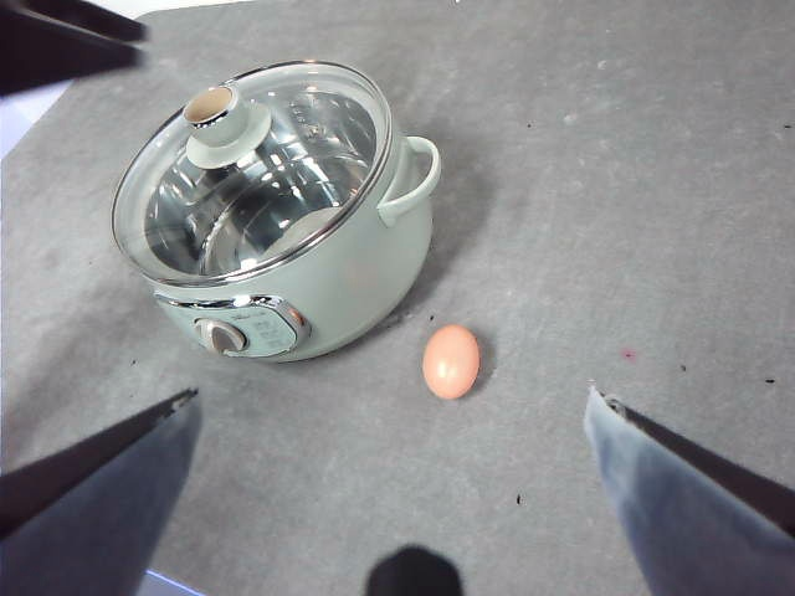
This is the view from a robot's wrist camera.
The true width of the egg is 42 mm.
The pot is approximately 223 mm in width.
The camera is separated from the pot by 542 mm.
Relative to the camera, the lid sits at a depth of 510 mm.
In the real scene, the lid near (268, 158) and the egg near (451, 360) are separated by 255 mm, point to point.
